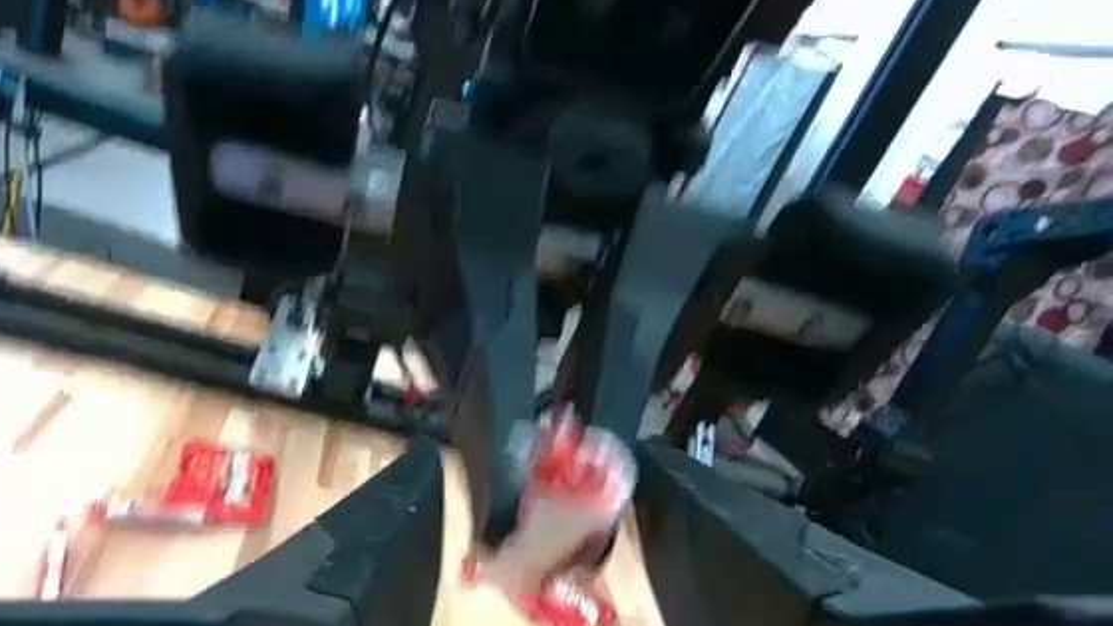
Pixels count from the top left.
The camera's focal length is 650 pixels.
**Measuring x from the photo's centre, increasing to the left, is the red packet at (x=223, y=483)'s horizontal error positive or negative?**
positive

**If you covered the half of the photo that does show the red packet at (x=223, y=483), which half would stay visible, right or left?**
right

